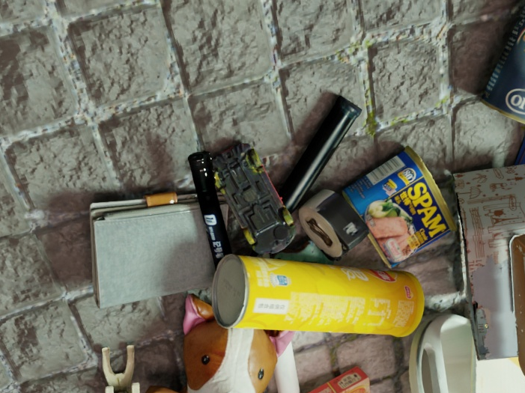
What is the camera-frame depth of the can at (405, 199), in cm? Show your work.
Edge pixels: (376, 168), (425, 247)
Real span across the view ≈ 9.6 cm
Span in pixels = √((425 - 376)² + (247 - 168)²) = 93 px
Focal length ≈ 690 px
Distance = focal length · real span / span in pixels = 690 · 9.6 / 93 = 71.2 cm
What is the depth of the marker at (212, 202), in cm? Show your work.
Edge pixels: (197, 151), (223, 257)
Real span across the view ≈ 10.1 cm
Span in pixels = √((223 - 197)² + (257 - 151)²) = 109 px
Distance = focal length · real span / span in pixels = 690 · 10.1 / 109 = 63.9 cm
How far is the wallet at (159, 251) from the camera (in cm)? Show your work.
Edge pixels: (91, 258), (209, 241)
Real span across the view ≈ 11.3 cm
Span in pixels = √((209 - 91)² + (258 - 241)²) = 119 px
Distance = focal length · real span / span in pixels = 690 · 11.3 / 119 = 65.5 cm
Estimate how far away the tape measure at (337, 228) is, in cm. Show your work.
Edge pixels: (310, 197), (354, 247)
Real span across the view ≈ 6.6 cm
Span in pixels = √((354 - 310)² + (247 - 197)²) = 67 px
Distance = focal length · real span / span in pixels = 690 · 6.6 / 67 = 68.0 cm
